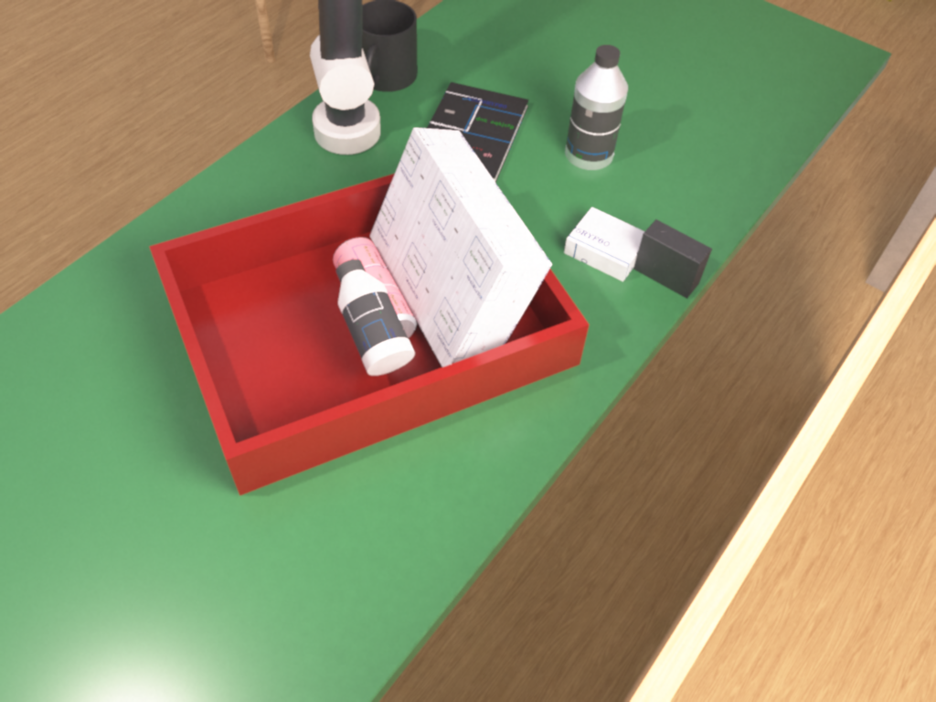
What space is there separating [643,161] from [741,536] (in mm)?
714

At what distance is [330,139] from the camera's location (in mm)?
1189

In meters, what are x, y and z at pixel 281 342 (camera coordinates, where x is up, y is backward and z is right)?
(0.010, -1.018, -0.213)

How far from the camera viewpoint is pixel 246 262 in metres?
1.07

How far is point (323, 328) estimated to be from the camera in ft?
3.38

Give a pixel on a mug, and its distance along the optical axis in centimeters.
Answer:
(390, 50), 123.6 centimeters

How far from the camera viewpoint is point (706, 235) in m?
1.14

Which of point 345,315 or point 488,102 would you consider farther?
point 488,102

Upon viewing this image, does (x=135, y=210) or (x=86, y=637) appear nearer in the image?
(x=86, y=637)

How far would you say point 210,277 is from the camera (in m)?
1.06

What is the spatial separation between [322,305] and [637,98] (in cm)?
58.4

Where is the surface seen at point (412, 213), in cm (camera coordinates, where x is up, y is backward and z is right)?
(15.5, -100.1, -6.2)

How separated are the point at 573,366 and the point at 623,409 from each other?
0.97 metres

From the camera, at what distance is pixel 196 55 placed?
2631 millimetres

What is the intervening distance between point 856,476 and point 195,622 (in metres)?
1.50

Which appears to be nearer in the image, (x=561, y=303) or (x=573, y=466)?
(x=561, y=303)

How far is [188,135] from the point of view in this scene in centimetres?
242.4

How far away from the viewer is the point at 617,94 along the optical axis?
3.667 feet

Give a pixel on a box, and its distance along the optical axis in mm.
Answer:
(672,258), 1049 mm
